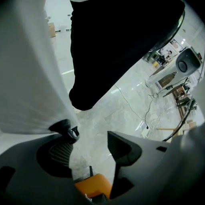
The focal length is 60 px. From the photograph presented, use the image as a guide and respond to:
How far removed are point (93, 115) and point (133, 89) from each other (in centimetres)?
83.0

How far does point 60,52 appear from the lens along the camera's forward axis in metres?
0.85

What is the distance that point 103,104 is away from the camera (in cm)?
74.1

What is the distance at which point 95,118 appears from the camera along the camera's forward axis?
0.65m

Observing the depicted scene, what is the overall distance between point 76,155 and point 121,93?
0.95 meters

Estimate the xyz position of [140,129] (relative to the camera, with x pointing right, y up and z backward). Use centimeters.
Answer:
(58.2, -40.3, -80.6)

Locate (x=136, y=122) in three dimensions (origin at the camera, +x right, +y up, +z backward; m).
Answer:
(0.497, -0.289, -0.818)

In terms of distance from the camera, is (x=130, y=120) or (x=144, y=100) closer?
(x=130, y=120)

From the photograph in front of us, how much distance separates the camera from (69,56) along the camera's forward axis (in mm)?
882

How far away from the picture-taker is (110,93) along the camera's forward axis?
2.756ft

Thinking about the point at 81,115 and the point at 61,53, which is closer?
the point at 81,115

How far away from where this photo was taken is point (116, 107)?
788mm

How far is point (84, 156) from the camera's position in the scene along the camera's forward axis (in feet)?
1.50

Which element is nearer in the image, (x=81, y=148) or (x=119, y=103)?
(x=81, y=148)

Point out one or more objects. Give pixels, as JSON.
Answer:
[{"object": "dark fitting", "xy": [68, 130]}]

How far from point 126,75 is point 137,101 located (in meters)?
0.51

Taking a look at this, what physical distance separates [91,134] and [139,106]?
2.791 feet

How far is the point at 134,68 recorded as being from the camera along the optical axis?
1252 millimetres
